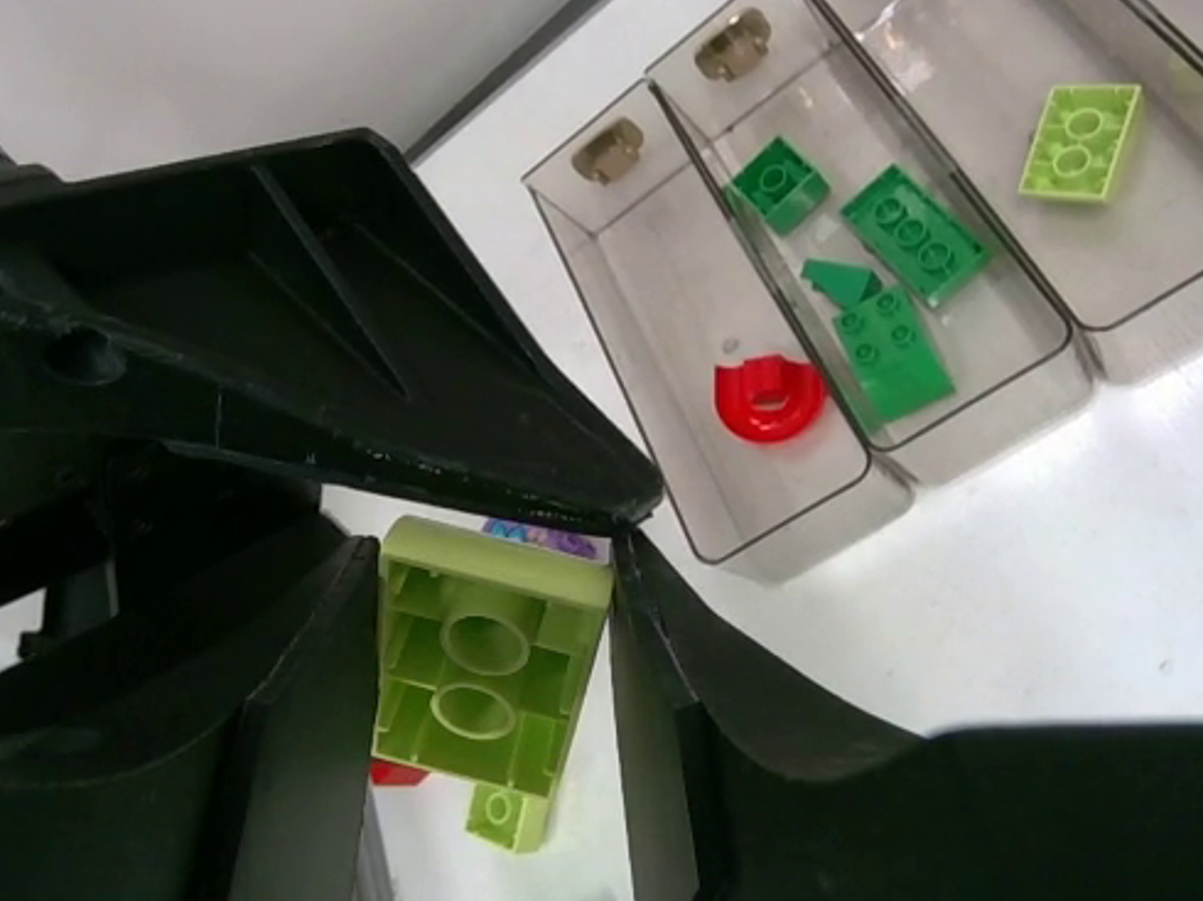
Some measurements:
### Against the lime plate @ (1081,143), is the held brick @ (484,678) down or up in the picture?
Down.

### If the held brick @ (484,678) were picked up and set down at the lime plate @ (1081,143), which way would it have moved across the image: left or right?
Right.

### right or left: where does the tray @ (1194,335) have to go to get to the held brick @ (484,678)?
Left.

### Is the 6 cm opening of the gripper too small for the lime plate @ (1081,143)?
No.

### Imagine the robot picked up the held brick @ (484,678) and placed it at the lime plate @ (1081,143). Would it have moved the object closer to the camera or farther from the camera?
Farther.

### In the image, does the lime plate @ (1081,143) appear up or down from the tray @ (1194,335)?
Up.

